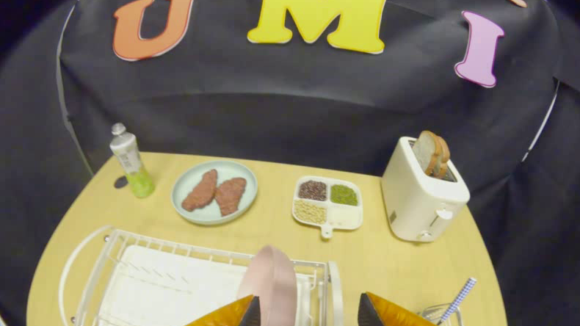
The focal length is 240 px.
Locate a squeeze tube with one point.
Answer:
(131, 160)

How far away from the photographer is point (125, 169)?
47.0cm

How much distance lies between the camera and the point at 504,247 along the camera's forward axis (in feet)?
1.88

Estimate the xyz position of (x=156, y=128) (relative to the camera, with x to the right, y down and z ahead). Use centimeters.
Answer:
(-45.2, -15.5, 70.5)

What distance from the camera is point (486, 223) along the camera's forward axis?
727 mm

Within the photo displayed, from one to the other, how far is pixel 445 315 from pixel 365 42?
669 mm

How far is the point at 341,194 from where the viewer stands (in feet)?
1.82

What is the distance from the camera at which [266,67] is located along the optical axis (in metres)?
0.58

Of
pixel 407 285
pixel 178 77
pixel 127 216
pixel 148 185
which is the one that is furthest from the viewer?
pixel 178 77

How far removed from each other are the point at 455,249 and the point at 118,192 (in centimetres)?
91.7

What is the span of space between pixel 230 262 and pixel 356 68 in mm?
584

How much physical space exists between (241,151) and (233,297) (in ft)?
1.70

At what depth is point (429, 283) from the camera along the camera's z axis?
1.162ft

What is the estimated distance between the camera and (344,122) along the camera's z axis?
2.128 feet

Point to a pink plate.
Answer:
(275,305)

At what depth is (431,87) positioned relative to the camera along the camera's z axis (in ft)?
1.77

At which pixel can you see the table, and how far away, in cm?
(378, 261), 41.2 cm

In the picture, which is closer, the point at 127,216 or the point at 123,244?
the point at 123,244

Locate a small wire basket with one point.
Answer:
(437, 311)

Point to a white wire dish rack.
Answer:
(165, 290)

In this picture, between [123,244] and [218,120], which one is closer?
[123,244]

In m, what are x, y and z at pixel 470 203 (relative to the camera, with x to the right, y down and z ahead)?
(0.745, 0.149, 0.756)
